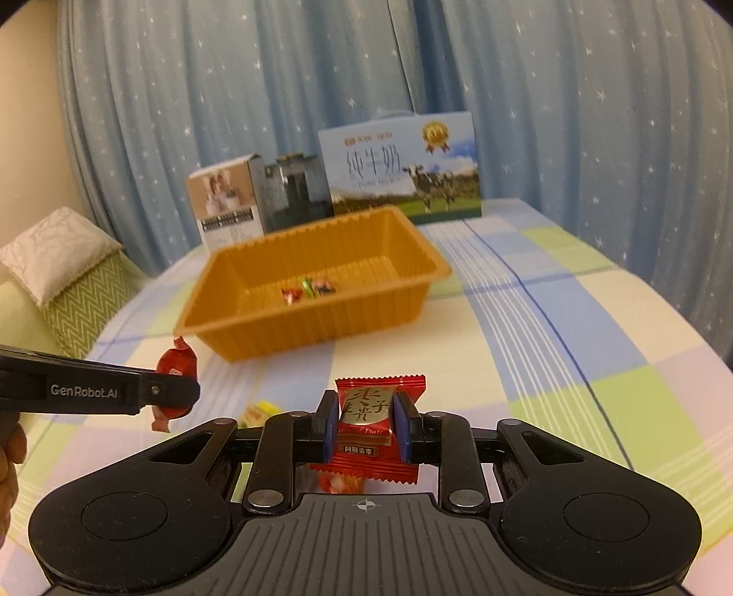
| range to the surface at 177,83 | 0.790 meters |
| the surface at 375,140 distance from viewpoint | 0.535 meters |
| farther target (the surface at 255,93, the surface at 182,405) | the surface at 255,93 |
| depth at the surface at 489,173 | 0.723 meters |
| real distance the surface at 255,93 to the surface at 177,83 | 0.330 meters |
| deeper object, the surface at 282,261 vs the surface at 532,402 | the surface at 282,261 |
